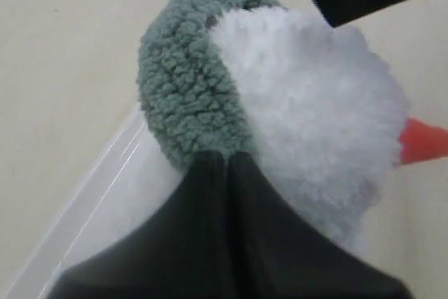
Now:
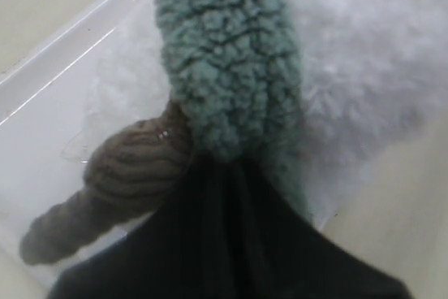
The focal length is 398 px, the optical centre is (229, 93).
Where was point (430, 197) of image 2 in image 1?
[419, 236]
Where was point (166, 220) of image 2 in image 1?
on the gripper
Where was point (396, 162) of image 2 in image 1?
[380, 215]
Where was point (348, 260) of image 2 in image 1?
on the gripper
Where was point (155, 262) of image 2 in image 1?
on the gripper
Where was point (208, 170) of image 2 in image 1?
on the gripper
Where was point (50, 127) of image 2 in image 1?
hidden
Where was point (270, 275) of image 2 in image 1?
on the gripper
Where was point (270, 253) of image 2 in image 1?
on the gripper
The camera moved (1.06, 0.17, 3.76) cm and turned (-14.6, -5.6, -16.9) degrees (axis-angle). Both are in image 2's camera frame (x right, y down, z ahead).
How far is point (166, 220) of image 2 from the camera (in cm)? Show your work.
Same point in image 1: it moves with the camera, so can't triangulate
Depth ~ 7.7 cm
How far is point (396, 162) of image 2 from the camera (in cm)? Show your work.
Same point in image 1: (380, 215)
Lens distortion: small
Without the rotation = (380, 215) rotated by (14.6, 5.6, 16.9) degrees = (388, 157)
Parallax in x = 388 - 396 = -8 px, too small to triangulate
Depth ~ 26.3 cm
